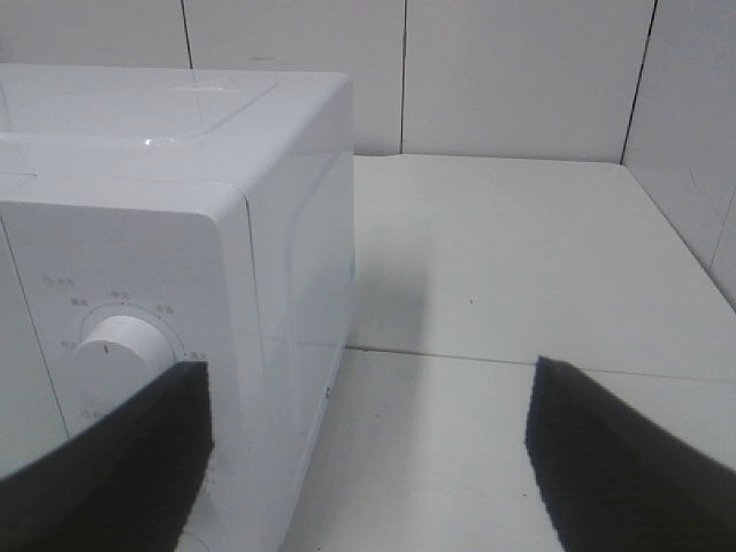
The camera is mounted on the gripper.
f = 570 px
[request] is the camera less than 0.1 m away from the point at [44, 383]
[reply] No.
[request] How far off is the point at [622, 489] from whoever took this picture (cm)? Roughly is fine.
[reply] Approximately 8 cm.
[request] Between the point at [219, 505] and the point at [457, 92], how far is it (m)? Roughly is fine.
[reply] Approximately 0.86 m.
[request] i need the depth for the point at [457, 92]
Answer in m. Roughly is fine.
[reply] Approximately 1.01 m.
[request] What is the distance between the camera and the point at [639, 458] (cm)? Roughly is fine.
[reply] Approximately 8 cm.
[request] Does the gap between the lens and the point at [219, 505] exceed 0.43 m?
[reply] No.
